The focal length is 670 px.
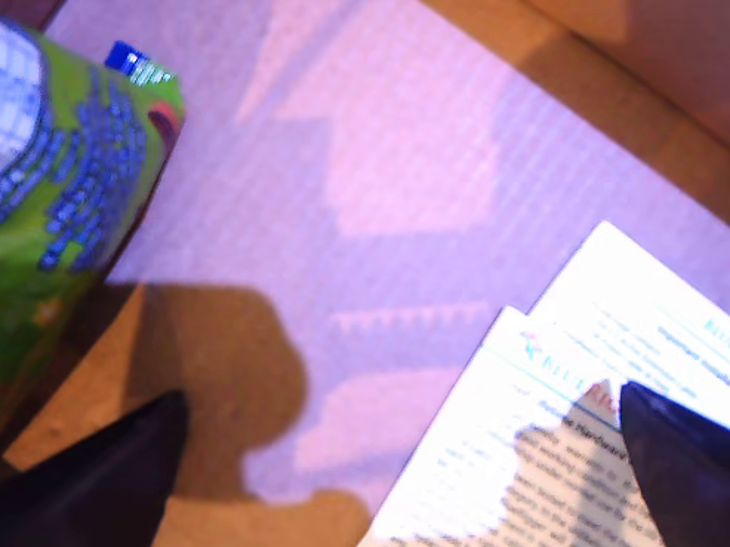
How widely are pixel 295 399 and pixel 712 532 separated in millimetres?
73

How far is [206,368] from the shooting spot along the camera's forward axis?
12.9cm

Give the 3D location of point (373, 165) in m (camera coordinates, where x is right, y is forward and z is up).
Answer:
(0.002, 0.126, 0.020)

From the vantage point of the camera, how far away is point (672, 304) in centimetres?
13.2

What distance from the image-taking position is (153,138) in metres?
0.11

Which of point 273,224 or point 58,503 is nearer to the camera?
point 58,503

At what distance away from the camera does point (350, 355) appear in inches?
5.00

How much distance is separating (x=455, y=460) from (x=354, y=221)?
0.163 ft

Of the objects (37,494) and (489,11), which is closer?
(37,494)

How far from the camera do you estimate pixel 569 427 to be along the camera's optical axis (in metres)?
0.13

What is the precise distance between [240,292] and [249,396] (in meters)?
0.02

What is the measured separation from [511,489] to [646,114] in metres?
0.08

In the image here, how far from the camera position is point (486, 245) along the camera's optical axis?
0.419ft

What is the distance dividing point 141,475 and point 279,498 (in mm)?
28

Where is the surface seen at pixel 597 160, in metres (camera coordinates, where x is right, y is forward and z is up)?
(0.046, 0.130, 0.022)

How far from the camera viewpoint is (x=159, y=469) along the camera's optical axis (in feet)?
0.40

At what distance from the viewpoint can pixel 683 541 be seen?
109 millimetres

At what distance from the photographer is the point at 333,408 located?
128 millimetres

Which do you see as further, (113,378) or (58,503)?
(113,378)

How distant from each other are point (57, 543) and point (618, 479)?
10.1 centimetres

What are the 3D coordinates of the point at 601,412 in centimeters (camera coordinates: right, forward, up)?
(4.7, 13.3, -2.8)
